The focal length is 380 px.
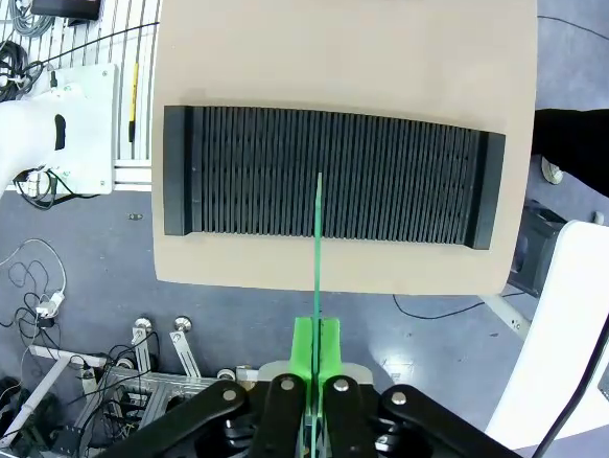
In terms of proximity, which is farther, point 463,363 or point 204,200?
point 463,363

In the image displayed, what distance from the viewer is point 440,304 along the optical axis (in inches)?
63.78

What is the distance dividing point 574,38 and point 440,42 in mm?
1496

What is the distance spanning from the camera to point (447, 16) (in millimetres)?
480

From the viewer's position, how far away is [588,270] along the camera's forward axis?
0.62 metres

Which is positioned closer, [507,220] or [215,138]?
[215,138]

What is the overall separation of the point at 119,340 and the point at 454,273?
5.206ft

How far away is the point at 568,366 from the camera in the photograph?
0.68 meters

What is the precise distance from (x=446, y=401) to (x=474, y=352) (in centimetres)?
32.5

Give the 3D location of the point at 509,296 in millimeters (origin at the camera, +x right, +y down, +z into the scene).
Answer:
(984, 318, 1598)

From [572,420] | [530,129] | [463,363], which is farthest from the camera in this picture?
[463,363]

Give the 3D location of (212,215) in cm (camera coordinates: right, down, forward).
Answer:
(-13.1, -1.9, 52.3)

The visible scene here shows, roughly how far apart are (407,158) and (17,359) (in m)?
2.27

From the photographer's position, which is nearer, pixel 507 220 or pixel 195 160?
pixel 195 160

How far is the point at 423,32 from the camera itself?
1.598 ft

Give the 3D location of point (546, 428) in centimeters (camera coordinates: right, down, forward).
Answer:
(63.7, 51.8, 73.6)

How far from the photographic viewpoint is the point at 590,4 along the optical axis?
48.86 inches

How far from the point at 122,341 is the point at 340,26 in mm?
1663

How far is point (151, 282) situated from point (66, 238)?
0.46m

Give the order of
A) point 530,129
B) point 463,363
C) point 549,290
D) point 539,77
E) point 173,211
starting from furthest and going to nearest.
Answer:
point 463,363 → point 539,77 → point 549,290 → point 530,129 → point 173,211

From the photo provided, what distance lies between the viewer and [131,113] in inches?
24.42

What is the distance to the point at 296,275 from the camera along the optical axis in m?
0.57

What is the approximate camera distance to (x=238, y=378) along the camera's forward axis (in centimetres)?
158.6
